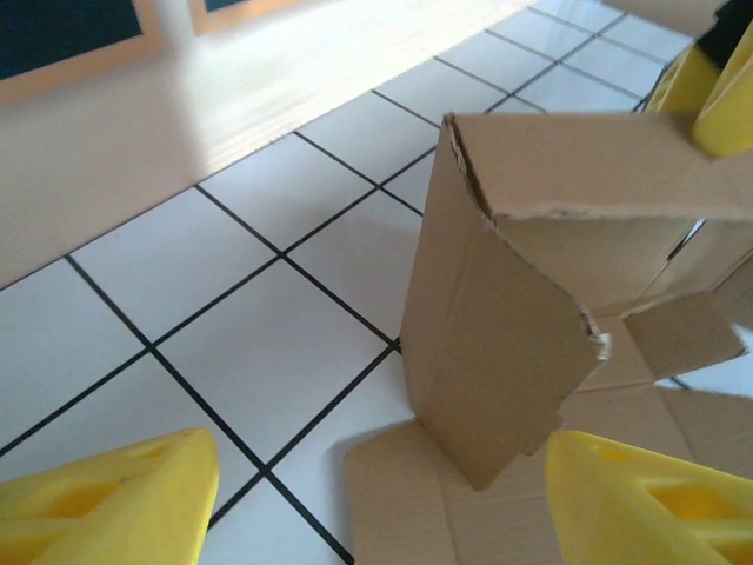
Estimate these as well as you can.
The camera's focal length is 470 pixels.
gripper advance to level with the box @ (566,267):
15.2 centimeters.
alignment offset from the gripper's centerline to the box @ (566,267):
Right: 9.8 centimeters; down: 2.7 centimeters.
